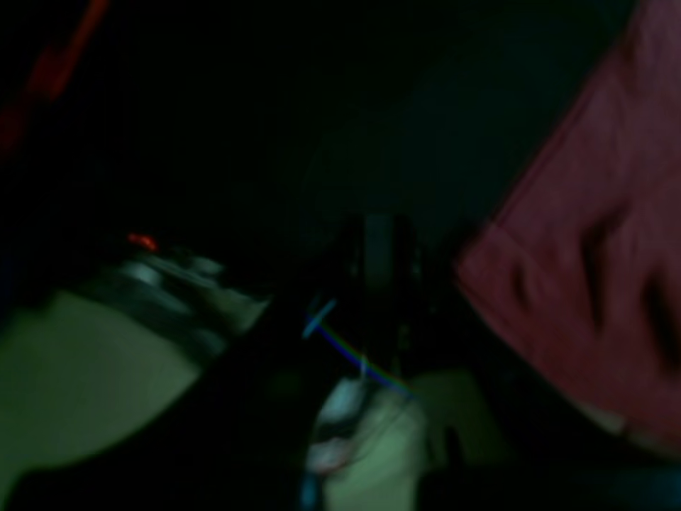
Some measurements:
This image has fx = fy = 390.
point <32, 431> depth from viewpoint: 19.3cm
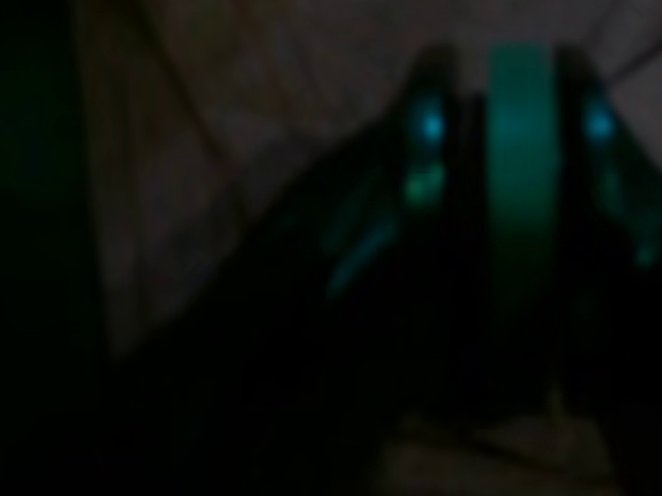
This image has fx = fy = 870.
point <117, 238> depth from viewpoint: 17.6cm
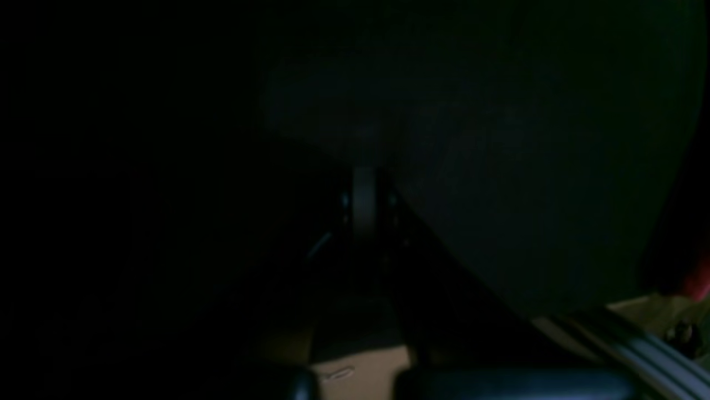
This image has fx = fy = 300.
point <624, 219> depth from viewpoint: 17.7cm
